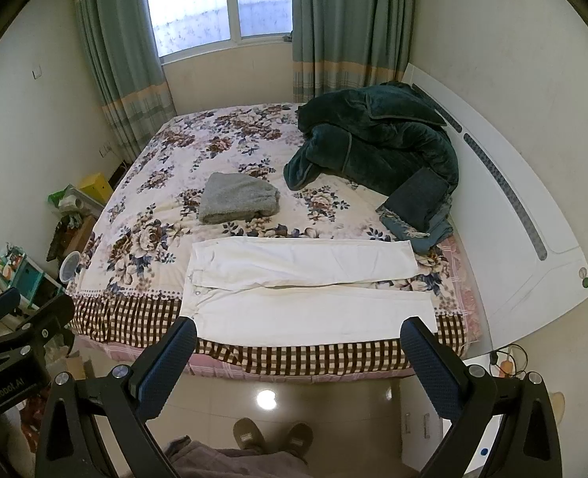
The range from the camera to point 395,60 is 52.2 inches.
The distance between the camera and point 262,148 comes out to 47.9 inches.
Of point 442,72 and point 128,231, the one sitting further away is point 442,72.
